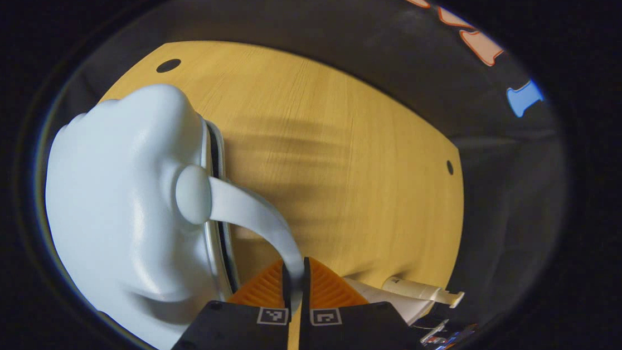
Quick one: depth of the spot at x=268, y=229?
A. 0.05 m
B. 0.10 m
B
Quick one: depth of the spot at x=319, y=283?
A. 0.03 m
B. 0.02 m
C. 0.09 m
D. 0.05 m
C
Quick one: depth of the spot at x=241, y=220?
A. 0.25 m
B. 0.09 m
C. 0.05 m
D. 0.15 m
B
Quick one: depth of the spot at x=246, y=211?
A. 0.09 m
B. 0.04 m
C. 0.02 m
A
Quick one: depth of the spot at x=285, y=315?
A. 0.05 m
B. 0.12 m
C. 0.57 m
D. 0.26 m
A
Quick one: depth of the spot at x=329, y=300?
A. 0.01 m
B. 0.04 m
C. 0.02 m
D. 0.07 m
D
